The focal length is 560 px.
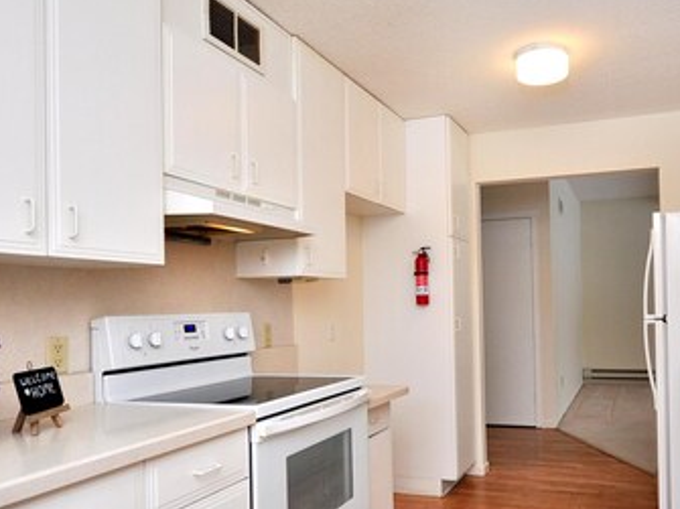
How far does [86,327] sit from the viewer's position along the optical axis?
2000 millimetres

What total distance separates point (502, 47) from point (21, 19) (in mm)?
1837

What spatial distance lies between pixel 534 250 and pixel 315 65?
3.00 meters

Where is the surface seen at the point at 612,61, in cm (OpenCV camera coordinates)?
(133, -94, 259)

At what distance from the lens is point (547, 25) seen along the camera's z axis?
2320 millimetres

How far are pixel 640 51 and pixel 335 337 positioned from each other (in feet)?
7.29

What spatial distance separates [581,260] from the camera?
740 centimetres

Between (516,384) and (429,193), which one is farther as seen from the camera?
(516,384)

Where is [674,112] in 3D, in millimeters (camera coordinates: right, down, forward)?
(2077, -888, 3191)

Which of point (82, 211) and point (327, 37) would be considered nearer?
point (82, 211)

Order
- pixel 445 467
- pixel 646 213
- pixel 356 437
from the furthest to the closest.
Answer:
1. pixel 646 213
2. pixel 445 467
3. pixel 356 437

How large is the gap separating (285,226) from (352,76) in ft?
3.75

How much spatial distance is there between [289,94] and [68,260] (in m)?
1.23

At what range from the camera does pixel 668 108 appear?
3152 mm

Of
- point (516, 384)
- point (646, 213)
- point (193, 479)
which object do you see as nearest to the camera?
point (193, 479)

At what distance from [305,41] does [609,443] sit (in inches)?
145

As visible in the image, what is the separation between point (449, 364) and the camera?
3374 mm

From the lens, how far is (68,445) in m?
1.40

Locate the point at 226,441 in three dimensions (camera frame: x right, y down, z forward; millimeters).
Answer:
(-299, 526, 1629)

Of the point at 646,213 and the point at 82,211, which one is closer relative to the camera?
the point at 82,211

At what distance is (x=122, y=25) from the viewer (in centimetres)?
180

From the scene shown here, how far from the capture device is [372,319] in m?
3.67

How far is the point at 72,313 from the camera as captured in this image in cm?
197
